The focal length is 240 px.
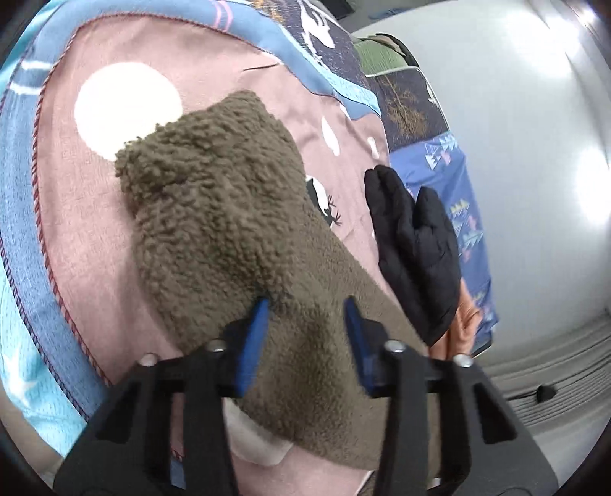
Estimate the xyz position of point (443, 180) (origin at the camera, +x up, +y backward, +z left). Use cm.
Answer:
(34.8, -108.5, -74.6)

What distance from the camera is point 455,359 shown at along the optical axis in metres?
0.066

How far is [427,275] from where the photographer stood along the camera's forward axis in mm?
307

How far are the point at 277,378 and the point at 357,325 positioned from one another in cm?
6.1

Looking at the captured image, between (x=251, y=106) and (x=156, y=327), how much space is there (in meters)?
0.117

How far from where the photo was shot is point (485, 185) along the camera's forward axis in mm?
1097

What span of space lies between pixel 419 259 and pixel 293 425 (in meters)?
0.275

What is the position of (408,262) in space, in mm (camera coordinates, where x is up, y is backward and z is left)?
(-27, -317, -149)

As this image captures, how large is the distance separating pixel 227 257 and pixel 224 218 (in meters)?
0.018

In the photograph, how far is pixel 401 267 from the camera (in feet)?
1.038

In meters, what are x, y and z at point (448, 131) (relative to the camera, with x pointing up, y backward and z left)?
(0.642, -1.037, -0.806)

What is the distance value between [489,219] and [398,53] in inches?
45.72

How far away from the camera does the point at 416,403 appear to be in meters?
0.050

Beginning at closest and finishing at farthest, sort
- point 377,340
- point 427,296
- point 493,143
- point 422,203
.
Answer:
point 377,340
point 427,296
point 422,203
point 493,143

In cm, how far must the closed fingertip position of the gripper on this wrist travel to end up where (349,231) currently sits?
19.4

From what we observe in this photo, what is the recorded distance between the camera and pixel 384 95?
104.2 cm

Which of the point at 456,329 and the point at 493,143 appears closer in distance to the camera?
the point at 456,329

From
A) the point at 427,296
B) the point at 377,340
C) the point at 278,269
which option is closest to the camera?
the point at 377,340

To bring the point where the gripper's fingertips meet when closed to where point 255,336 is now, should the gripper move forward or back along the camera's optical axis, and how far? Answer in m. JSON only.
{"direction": "back", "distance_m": 0.042}

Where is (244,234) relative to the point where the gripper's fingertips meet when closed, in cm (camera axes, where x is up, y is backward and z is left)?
(3.9, 3.4, 2.6)

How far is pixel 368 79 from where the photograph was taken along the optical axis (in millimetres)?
1034

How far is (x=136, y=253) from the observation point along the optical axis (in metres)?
0.083

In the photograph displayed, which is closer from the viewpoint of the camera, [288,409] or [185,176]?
[185,176]

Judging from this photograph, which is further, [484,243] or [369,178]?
[484,243]

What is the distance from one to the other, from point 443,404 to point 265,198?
11.4 cm

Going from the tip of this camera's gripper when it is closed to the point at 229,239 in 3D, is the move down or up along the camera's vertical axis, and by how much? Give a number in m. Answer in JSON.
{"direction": "up", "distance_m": 0.037}

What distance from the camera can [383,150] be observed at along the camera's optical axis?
67.1cm
